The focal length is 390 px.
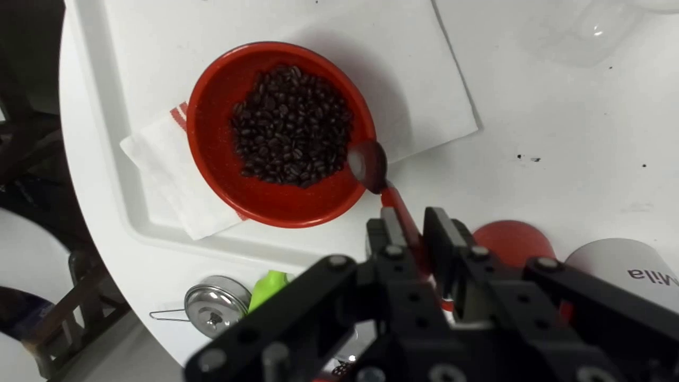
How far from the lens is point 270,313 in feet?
0.323

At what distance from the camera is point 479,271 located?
0.116m

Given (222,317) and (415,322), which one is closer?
(415,322)

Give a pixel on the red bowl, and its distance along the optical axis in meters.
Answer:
[281, 212], 0.363 meters

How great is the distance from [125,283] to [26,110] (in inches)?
30.29

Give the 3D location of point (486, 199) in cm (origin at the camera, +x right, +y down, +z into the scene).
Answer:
(13.6, 0.7, 35.9)

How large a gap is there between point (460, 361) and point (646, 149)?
0.323 meters

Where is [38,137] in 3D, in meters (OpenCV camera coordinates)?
(-0.798, -0.144, 1.034)

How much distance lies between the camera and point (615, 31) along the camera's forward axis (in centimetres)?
27.6

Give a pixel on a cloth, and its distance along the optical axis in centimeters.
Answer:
[180, 175], 42.6 centimeters

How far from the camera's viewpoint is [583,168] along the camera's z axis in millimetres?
325

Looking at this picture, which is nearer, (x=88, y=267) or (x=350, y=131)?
(x=350, y=131)

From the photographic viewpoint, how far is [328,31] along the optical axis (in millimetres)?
324

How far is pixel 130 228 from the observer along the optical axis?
0.465 metres

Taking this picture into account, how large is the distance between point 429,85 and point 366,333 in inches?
10.52

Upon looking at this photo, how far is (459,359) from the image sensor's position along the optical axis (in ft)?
0.248

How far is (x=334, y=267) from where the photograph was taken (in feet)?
0.388

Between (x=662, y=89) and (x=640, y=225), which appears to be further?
(x=640, y=225)

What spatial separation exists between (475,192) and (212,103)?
0.249 m
